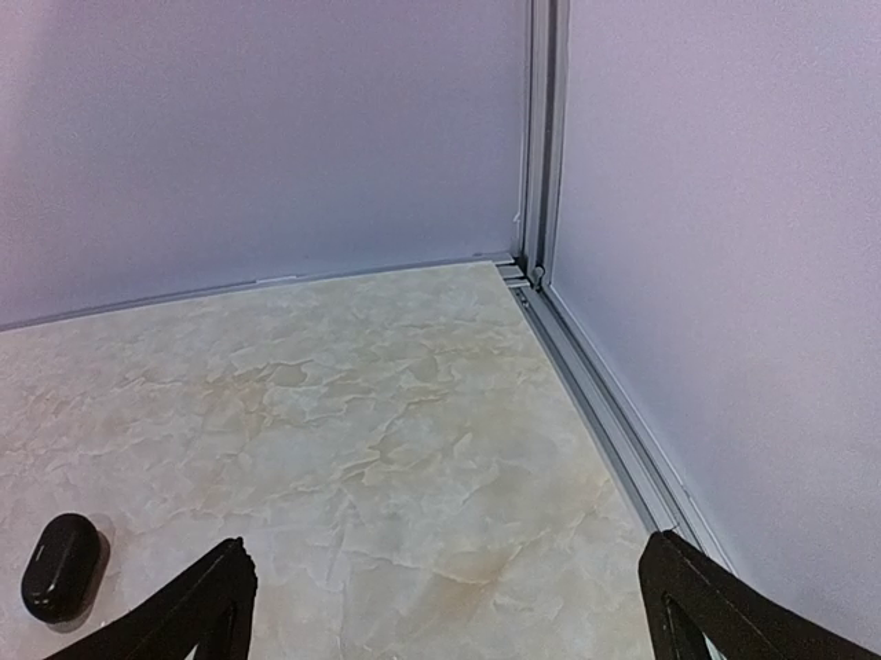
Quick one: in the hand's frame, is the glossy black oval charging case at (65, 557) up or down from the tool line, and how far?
The TCP, moving up or down in gripper coordinates to center on the glossy black oval charging case at (65, 557), needs to go 9.1 cm down.
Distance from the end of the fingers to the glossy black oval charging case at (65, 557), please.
About 22.1 cm from the glossy black oval charging case at (65, 557).
